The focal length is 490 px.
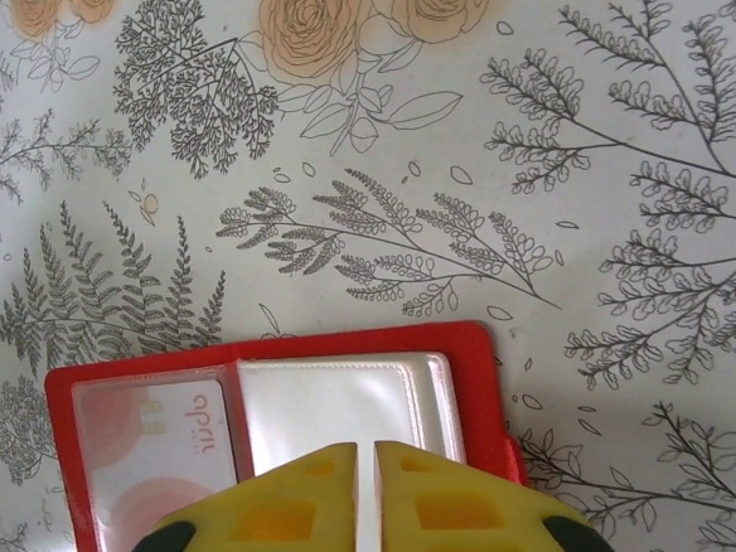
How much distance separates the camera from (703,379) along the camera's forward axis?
107 millimetres

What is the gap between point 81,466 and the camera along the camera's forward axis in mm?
172

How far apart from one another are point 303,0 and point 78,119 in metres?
0.115

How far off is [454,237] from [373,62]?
0.055m

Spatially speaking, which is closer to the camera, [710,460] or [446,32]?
[710,460]

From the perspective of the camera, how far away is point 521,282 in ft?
0.406

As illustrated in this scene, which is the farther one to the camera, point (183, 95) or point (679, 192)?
point (183, 95)

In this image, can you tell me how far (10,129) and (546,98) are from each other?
236 millimetres

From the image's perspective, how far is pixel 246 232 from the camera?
0.163 m

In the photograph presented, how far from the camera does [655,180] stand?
109 millimetres

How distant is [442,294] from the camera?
133 millimetres

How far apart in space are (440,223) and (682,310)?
0.195 ft

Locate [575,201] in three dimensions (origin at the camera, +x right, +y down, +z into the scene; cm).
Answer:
(4.9, -1.8, 11.7)

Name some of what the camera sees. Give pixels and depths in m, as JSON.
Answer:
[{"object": "desk", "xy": [395, 165], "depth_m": 0.137}, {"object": "credit card", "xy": [155, 442], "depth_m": 0.166}, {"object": "card holder", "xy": [473, 354], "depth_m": 0.127}]

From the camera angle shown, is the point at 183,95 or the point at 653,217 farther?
the point at 183,95

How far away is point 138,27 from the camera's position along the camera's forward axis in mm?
181

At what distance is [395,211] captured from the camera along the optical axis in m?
0.138

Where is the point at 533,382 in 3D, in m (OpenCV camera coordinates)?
(0.042, 0.027, 0.124)
